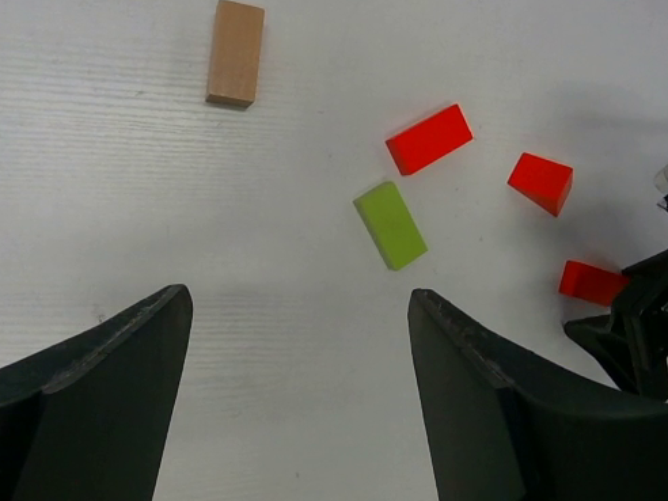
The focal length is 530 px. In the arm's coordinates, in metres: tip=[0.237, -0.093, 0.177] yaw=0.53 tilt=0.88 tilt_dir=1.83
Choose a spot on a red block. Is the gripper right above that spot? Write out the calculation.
Red block: pixel (429, 139)
Spot straight below the gripper: (220, 254)
Gap right in the picture: about 0.125 m
Gap up in the picture: about 0.071 m
Picture right, in the arm's axes = (cos(yaw), sin(yaw)) = (cos(0.53), sin(0.53)) = (0.863, 0.506)
Picture up, in the arm's axes = (-sin(yaw), cos(yaw)) = (-0.506, 0.863)
Move = gap right * picture right + gap up * picture up = 0.125 * (0.863, 0.506) + 0.071 * (-0.506, 0.863) = (0.072, 0.125) m
Target = tip + move = (0.237, -0.093) + (0.072, 0.125) = (0.309, 0.032) m
Distance to move = sqrt(0.072^2 + 0.125^2) = 0.144 m
Lined up (within 0.02 m)? 0.144 >= 0.02, so no
